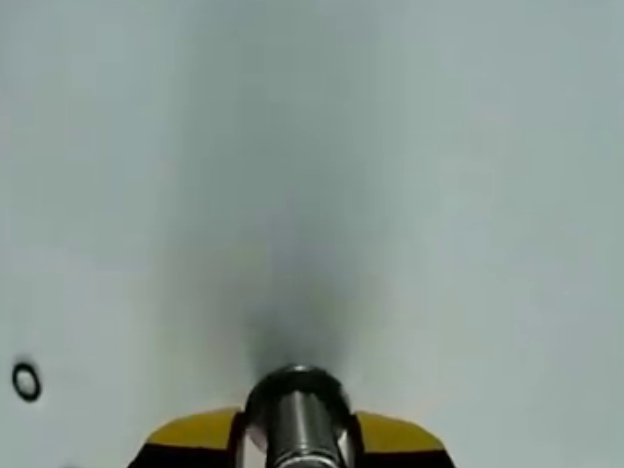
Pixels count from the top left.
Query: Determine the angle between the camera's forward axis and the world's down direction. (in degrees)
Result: ~9 degrees.
